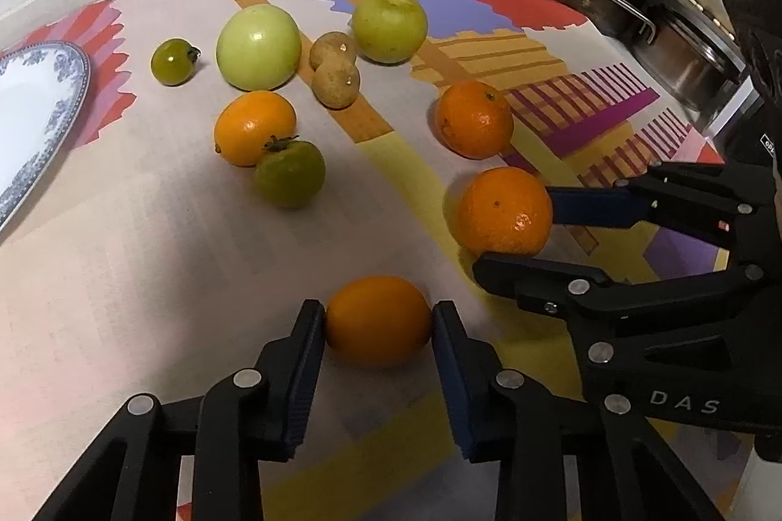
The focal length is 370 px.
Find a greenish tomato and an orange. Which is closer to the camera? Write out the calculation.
Greenish tomato: at (174, 59), depth ≈ 17.0 cm
Orange: at (376, 320), depth ≈ 10.8 cm
Compare the depths: 10.8 < 17.0
Answer: orange
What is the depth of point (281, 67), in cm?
17.9
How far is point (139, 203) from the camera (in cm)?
14.1
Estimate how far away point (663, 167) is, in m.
0.134
